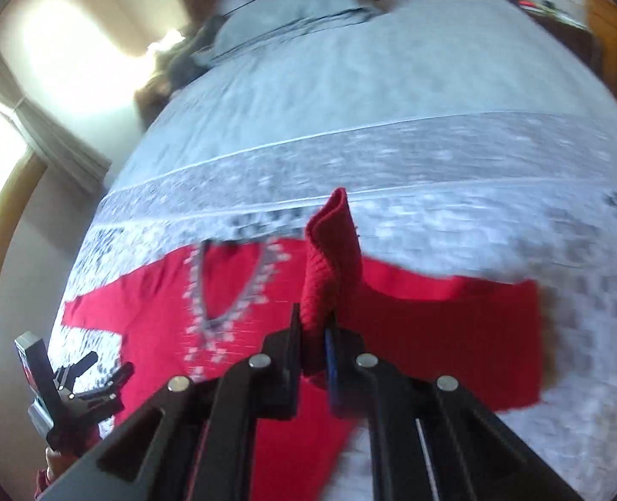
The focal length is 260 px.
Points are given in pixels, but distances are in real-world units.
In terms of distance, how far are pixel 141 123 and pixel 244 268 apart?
172.8 centimetres

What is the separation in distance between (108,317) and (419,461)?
25.34 inches

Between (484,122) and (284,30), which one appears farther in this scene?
(284,30)

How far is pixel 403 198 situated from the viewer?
316 millimetres

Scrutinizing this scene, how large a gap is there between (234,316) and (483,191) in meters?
0.36

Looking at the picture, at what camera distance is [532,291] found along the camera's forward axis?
0.601ft

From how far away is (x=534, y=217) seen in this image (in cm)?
21.7

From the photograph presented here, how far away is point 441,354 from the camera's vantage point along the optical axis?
0.20 m

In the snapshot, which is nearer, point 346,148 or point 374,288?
point 374,288

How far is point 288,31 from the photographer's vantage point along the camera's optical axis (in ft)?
2.56

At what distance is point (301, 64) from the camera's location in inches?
24.58

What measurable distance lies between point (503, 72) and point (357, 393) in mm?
612

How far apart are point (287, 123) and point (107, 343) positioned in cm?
62.3

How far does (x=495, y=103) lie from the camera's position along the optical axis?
30.5 centimetres

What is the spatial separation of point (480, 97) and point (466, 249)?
1.001 ft

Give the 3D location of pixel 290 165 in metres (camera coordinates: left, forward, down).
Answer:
(0.032, 0.443, -0.149)

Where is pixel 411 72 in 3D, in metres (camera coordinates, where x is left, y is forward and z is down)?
(-0.218, 0.429, -0.376)

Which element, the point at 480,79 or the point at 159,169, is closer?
the point at 480,79

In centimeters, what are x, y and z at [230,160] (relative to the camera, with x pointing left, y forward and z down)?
(17.1, 53.1, -19.6)

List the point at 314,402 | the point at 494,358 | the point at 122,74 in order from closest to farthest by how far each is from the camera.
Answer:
1. the point at 494,358
2. the point at 314,402
3. the point at 122,74

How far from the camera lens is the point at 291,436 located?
0.750 feet

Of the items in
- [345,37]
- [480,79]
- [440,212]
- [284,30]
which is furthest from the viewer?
[284,30]

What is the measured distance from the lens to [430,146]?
33.1cm
